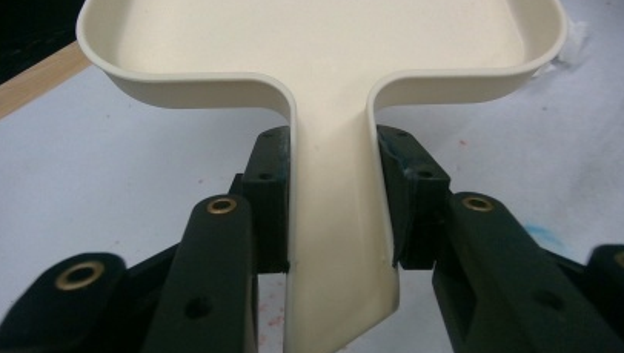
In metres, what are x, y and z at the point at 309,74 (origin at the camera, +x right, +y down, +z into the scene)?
(-0.001, -0.036, 0.117)

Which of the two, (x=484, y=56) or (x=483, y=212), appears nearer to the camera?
(x=483, y=212)

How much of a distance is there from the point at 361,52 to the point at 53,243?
249 mm

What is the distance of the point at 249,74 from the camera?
99mm

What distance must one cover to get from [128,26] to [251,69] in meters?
0.057

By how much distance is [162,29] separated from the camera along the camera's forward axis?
13.1 cm

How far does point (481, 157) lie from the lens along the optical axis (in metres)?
0.209

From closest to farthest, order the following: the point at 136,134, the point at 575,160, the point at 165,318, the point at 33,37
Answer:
the point at 165,318
the point at 575,160
the point at 136,134
the point at 33,37

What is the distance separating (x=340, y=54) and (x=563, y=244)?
0.519ft

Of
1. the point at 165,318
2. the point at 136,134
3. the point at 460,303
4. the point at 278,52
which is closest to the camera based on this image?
the point at 165,318

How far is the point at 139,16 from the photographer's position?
0.135 metres

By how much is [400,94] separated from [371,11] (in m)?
0.046

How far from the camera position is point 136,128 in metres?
0.277

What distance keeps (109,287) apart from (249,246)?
23 millimetres

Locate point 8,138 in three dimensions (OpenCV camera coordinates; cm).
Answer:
(-27.0, -3.4, 29.8)

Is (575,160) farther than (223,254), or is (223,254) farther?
(575,160)

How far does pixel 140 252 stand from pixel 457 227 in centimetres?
21.1

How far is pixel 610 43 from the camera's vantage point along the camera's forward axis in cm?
23.3

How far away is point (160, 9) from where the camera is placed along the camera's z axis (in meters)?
0.137

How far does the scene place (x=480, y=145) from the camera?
0.213 metres

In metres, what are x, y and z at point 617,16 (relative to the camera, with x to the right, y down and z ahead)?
(0.227, -0.120, 0.245)

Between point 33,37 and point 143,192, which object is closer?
point 143,192

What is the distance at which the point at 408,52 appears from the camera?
0.123 m
